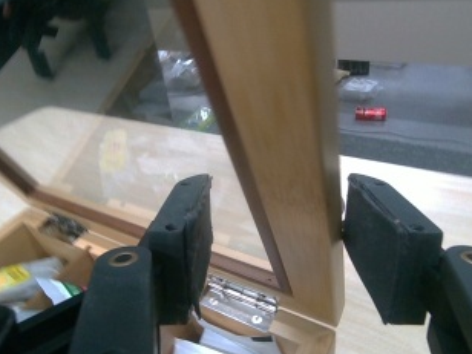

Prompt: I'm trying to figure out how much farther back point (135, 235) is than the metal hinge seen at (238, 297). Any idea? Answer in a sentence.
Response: Point (135, 235) sits 3.5 centimeters further back.

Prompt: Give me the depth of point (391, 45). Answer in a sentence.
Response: The camera is 129.5 centimeters from point (391, 45).

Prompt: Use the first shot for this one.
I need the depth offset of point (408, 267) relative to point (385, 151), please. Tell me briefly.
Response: Close to -130.2 centimeters.

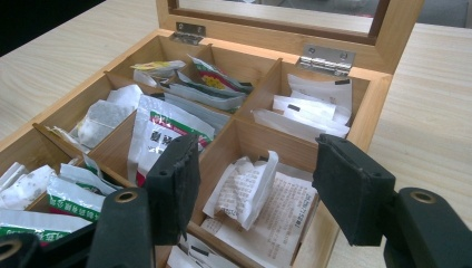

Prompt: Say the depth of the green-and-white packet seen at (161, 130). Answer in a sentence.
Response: The depth is 17.0 centimeters.

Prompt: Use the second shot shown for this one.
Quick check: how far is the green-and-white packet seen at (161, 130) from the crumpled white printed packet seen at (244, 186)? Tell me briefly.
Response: Estimated: 7.6 centimeters.

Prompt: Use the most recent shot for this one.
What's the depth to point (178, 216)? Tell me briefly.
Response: 7.1 centimeters.

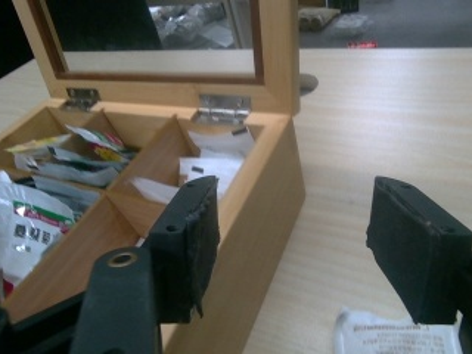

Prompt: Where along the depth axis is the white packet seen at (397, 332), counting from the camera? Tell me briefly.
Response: Roughly 14.7 centimeters from the viewpoint.

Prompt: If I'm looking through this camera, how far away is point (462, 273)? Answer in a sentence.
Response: Its depth is about 6.5 centimeters.

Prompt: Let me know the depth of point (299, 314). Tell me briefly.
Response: Close to 18.0 centimeters.

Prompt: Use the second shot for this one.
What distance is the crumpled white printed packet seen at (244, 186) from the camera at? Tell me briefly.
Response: Estimated at 12.9 centimeters.

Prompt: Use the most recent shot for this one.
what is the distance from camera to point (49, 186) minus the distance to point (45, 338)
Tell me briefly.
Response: By about 13.6 centimeters.

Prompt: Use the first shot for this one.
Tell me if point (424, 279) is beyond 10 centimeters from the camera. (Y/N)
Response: N

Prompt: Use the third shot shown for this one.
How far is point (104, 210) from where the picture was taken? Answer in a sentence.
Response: Its depth is about 17.9 centimeters.

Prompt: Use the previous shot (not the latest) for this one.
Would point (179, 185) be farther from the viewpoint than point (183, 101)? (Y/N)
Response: N

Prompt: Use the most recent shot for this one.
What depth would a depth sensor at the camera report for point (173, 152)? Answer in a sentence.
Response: I'd estimate 21.9 centimeters.

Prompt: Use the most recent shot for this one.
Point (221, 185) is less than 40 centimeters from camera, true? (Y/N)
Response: Y

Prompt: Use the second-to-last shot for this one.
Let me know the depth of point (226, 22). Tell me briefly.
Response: About 21.5 centimeters from the camera.

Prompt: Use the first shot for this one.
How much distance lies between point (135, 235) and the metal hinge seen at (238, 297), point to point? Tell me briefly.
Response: ~7.4 centimeters

